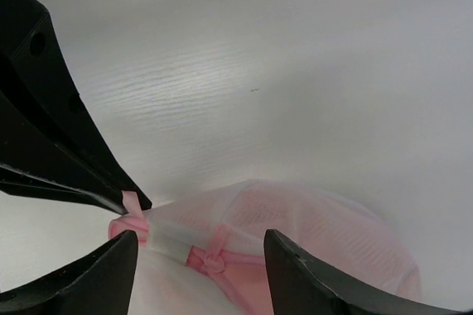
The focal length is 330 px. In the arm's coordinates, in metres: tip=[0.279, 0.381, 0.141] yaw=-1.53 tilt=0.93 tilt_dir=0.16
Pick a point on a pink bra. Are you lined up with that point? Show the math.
Pink bra: pixel (183, 233)
Where the gripper would land if lowered vertically: (205, 235)
Error right in the picture ≈ -0.012 m
Error up in the picture ≈ 0.001 m
Picture right, in the arm's axes = (cos(yaw), sin(yaw)) = (cos(-1.53), sin(-1.53)) = (0.041, -0.999)
Picture up, in the arm's axes = (-sin(yaw), cos(yaw)) = (0.999, 0.041)
Move = error right * picture right + error up * picture up = -0.012 * (0.041, -0.999) + 0.001 * (0.999, 0.041) = (0.001, 0.012) m
New position = tip + move = (0.279, 0.381) + (0.001, 0.012) = (0.280, 0.393) m
Distance to move = sqrt(0.001^2 + 0.012^2) = 0.012 m
Lined up (within 0.02 m)? 0.012 < 0.02, so yes
